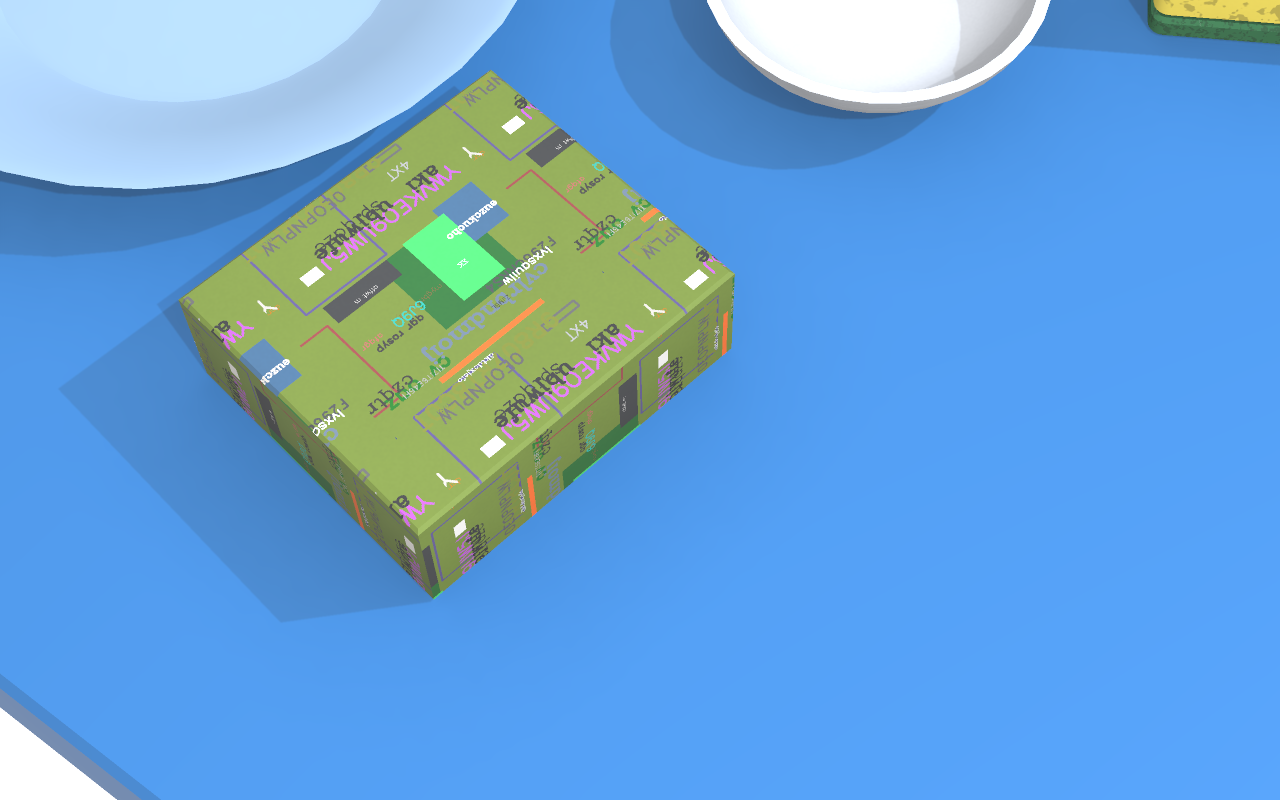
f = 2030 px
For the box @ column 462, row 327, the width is 8.9 centimetres.
